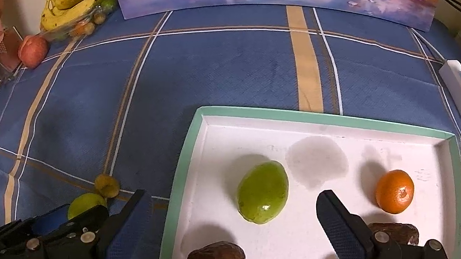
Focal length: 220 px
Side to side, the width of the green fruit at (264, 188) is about 38 mm.
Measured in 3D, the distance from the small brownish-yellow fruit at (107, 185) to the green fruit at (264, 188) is 147 mm.
